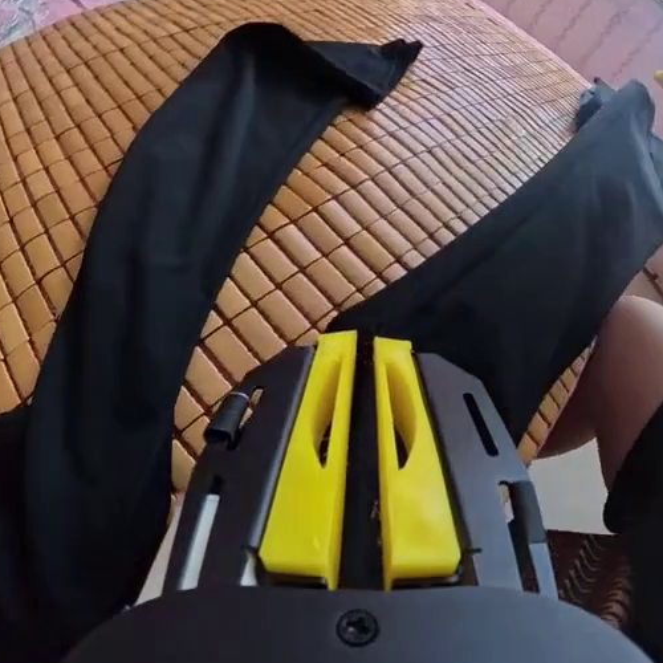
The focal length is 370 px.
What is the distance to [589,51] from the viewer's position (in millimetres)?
1003

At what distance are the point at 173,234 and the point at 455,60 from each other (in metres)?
0.598

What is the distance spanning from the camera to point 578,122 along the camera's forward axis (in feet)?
1.833

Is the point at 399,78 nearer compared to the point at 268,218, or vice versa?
the point at 268,218

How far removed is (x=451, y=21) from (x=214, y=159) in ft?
2.437

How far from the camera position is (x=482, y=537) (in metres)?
0.060

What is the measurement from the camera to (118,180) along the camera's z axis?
0.274 metres

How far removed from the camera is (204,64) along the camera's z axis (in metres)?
0.365

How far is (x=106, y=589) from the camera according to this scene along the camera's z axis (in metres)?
0.161

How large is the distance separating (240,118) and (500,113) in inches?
16.17

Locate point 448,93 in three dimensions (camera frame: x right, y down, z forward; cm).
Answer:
(16.7, -35.6, 47.3)

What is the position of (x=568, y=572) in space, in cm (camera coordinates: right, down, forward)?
(27.1, 28.6, 32.8)

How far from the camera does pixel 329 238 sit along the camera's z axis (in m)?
0.312

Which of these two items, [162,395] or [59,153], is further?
[59,153]

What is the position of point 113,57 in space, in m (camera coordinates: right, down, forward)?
(-0.288, -0.345, 0.358)

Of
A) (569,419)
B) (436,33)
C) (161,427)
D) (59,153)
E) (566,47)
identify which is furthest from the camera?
(566,47)

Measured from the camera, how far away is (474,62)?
22.09 inches

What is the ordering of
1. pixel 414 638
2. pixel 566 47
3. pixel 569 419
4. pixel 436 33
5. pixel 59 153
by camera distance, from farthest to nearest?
1. pixel 566 47
2. pixel 436 33
3. pixel 569 419
4. pixel 59 153
5. pixel 414 638

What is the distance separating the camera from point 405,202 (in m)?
0.350

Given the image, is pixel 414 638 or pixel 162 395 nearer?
pixel 414 638

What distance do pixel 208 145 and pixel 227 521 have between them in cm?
33.2

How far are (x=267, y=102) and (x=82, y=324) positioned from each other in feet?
0.946

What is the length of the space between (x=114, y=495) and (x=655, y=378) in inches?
19.49
